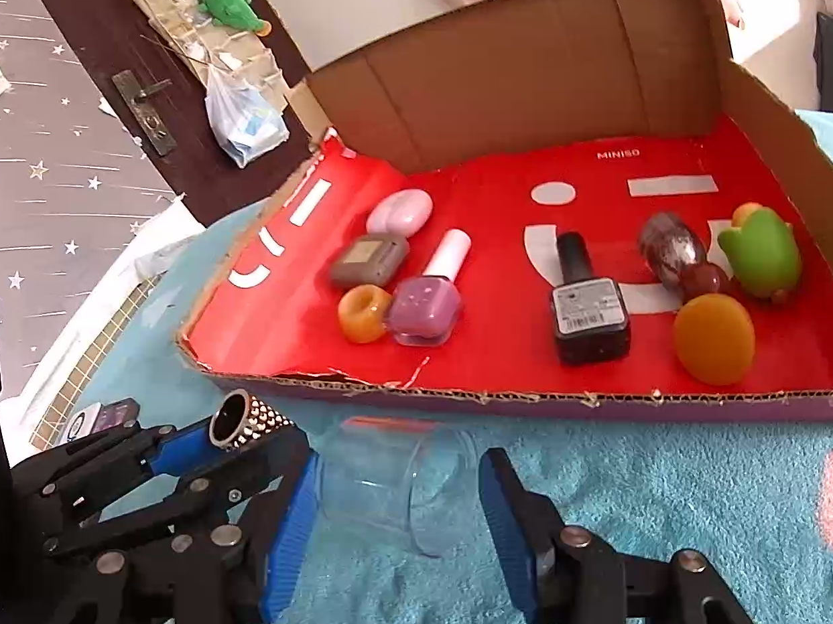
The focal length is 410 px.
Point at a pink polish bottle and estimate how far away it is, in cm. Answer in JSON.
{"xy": [425, 304], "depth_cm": 20.9}
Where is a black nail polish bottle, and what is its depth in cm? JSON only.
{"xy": [590, 314], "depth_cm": 16.1}
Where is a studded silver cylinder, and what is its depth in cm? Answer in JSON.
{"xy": [243, 416], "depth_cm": 14.9}
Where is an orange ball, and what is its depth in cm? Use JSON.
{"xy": [712, 326], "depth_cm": 12.2}
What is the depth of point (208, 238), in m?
0.578
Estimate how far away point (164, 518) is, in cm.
10.3
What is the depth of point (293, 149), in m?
1.189
